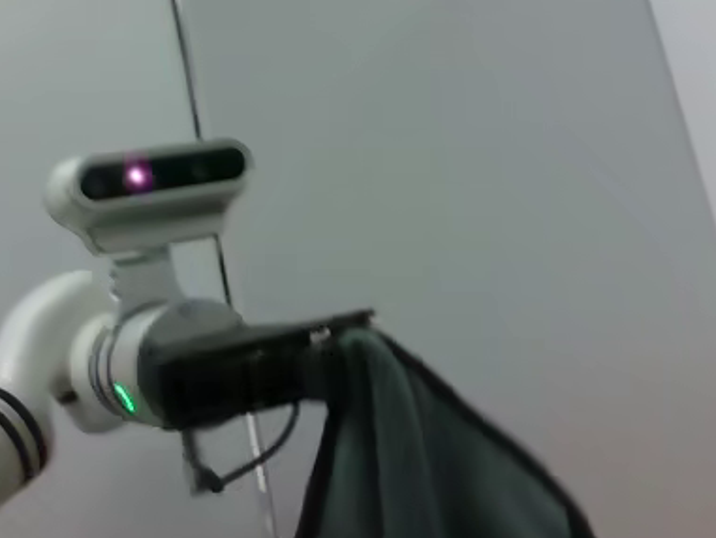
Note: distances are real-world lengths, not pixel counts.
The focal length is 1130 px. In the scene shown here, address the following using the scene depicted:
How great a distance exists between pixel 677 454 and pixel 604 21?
0.343m

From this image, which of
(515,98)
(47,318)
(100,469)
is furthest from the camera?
(515,98)

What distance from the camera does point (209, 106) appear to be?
2.723 feet

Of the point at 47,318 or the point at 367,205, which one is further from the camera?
the point at 367,205

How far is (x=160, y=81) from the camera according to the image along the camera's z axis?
827 millimetres

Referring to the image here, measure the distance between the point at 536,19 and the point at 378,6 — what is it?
13.0 centimetres

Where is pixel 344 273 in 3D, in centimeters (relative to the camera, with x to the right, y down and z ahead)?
(-1.0, 0.3, 82.5)

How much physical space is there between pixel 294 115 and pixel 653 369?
1.079 ft

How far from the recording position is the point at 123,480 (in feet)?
2.475

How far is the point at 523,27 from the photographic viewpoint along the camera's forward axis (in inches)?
35.56

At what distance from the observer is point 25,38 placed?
2.677ft

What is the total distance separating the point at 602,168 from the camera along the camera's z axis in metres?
0.895

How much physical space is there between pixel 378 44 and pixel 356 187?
118 mm

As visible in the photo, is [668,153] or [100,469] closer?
[100,469]

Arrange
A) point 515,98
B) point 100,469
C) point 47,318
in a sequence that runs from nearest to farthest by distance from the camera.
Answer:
point 47,318 → point 100,469 → point 515,98

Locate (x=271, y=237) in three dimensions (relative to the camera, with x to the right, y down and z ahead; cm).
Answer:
(-6.2, -2.2, 81.9)

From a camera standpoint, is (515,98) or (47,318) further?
(515,98)

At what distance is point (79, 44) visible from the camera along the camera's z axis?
0.822 m

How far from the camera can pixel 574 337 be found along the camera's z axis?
859mm

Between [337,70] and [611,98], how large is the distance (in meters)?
0.224

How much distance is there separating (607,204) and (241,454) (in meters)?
0.343

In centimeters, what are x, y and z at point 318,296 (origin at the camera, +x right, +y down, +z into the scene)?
(-2.8, 2.0, 81.7)

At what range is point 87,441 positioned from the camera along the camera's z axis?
29.72 inches
